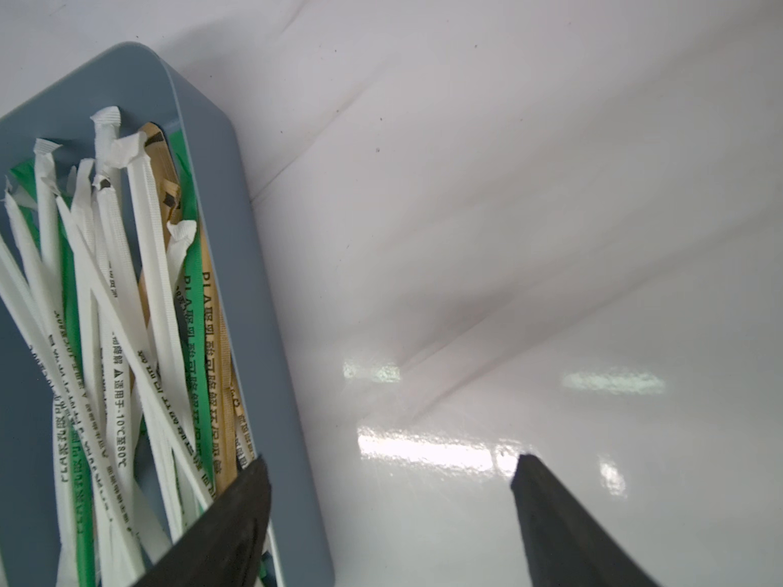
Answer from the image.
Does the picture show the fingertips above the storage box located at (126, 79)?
No.

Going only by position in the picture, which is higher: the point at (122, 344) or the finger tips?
The point at (122, 344).

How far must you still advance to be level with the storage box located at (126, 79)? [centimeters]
Approximately 11.0 cm.

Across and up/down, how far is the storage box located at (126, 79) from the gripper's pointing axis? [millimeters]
Left: 119 mm / up: 101 mm.

